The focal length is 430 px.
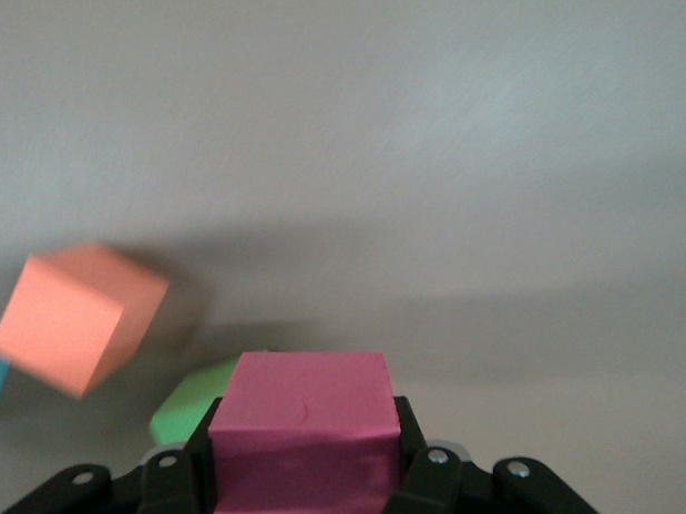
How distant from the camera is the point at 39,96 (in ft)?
0.906

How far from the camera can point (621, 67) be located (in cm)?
26.4

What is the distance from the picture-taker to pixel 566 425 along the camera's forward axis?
12.06 inches

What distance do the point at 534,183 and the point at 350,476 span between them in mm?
222

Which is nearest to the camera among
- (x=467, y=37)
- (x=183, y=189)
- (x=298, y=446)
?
(x=298, y=446)

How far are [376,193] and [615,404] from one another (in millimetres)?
227

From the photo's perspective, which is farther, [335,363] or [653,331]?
[653,331]

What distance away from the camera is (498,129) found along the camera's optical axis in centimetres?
27.2

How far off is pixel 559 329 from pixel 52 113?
36.9 centimetres

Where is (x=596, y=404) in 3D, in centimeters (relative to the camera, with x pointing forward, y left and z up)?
(30.3, -18.0, -10.5)

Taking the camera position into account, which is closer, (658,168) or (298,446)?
(298,446)

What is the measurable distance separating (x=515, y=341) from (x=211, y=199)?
22.9cm

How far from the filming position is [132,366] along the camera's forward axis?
308 mm

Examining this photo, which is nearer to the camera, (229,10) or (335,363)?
(335,363)

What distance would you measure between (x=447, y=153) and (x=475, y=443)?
0.208 m

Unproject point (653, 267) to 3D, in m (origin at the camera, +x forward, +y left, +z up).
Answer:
(0.285, -0.207, -0.007)

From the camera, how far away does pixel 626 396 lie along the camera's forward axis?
301mm

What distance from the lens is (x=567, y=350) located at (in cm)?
29.6

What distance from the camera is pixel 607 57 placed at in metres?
0.263

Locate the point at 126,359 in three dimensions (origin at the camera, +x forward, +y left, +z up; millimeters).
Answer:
(292, 149, -71)

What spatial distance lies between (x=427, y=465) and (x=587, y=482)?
282 millimetres

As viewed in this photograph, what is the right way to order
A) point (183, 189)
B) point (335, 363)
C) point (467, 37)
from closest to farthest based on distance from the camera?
point (335, 363) < point (467, 37) < point (183, 189)

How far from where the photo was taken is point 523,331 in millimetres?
295
